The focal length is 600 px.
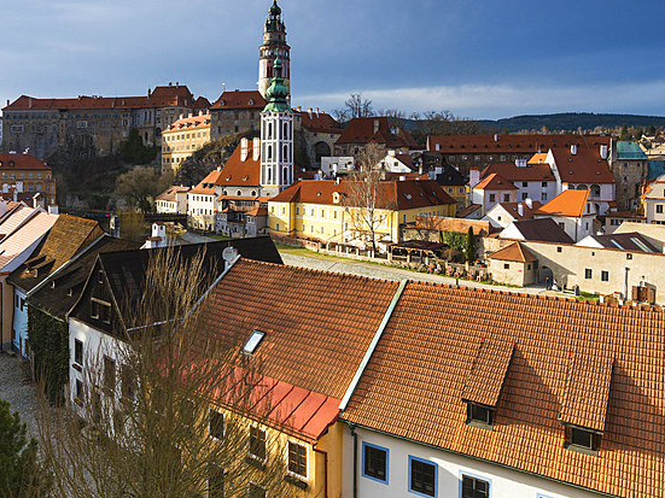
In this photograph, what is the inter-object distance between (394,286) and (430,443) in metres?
5.03

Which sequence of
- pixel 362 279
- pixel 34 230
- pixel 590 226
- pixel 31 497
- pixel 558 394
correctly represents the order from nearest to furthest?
1. pixel 31 497
2. pixel 558 394
3. pixel 362 279
4. pixel 34 230
5. pixel 590 226

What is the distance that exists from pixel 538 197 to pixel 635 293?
117 ft

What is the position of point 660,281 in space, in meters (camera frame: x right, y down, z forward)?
(24.40, 2.57, 47.64)

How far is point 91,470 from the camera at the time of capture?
27.6ft

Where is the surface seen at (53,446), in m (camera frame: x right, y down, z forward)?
(-4.60, 3.27, 9.30)

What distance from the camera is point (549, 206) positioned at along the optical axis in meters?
64.7

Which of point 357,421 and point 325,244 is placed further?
point 325,244

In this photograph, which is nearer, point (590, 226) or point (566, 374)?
point (566, 374)

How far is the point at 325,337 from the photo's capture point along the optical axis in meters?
16.3

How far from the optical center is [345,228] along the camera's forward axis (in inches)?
2700

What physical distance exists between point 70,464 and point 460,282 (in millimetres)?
42137

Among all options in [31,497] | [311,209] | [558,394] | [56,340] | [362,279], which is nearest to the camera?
[31,497]

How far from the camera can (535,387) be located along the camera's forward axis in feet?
43.0

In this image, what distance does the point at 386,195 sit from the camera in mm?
65978

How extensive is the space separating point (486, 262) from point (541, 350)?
135 ft

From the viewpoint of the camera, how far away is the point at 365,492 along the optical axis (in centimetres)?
1388

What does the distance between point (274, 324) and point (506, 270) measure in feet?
124

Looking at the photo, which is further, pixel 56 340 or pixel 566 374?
pixel 56 340

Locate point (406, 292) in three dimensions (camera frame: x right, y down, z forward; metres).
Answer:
(1.93, 1.20, 16.33)

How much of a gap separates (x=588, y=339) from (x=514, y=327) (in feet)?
5.07

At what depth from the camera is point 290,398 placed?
14835 mm

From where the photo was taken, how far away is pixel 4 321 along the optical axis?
27.9 meters
